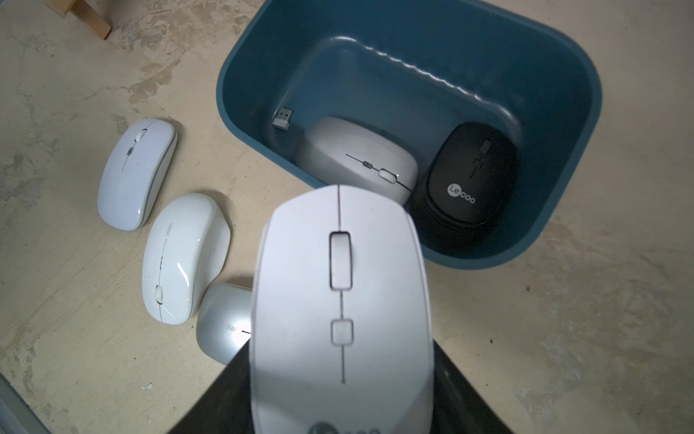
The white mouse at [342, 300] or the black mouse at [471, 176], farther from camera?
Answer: black mouse
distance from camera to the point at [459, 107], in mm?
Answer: 224
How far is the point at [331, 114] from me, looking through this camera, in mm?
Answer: 242
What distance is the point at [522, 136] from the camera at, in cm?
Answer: 20.8
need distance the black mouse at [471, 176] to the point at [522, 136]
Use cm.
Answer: 7.0
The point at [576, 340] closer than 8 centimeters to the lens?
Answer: no
